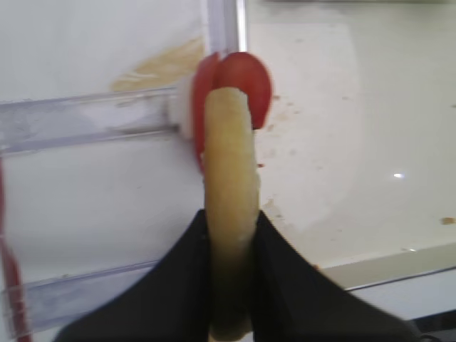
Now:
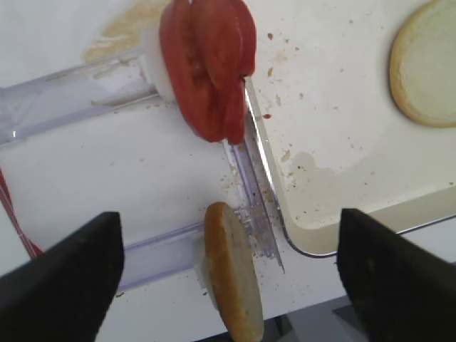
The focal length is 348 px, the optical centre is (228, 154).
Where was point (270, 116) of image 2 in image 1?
[263, 166]
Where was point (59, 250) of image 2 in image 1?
on the gripper
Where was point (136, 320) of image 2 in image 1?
out of view
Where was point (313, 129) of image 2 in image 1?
[300, 183]
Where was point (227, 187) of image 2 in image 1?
hidden
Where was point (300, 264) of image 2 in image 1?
hidden
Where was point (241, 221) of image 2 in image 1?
hidden
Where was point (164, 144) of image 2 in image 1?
[167, 175]
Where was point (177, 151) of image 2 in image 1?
[176, 183]
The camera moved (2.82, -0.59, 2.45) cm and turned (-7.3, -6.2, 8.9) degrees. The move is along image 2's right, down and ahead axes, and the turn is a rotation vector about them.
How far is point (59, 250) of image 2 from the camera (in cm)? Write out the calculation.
Match in image 1: it moves with the camera, so can't triangulate
Depth ≈ 9.0 cm
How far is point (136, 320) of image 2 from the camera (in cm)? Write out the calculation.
Match in image 1: out of view, so can't triangulate
Depth ≈ 28.9 cm
